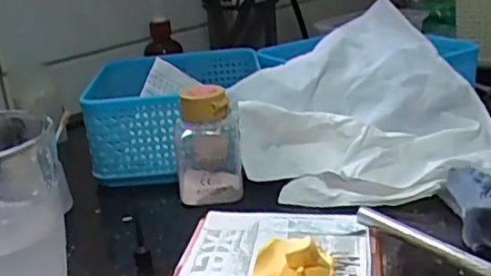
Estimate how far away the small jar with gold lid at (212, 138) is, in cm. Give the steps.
Endpoints: (204, 84), (213, 204)
Physical span ≈ 7.9 cm
Apparent span = √((213 - 204)² + (204 - 84)²) = 120 px
Focal length ≈ 600 px
Depth = focal length · physical span / apparent span = 600 · 7.9 / 120 = 39.5 cm
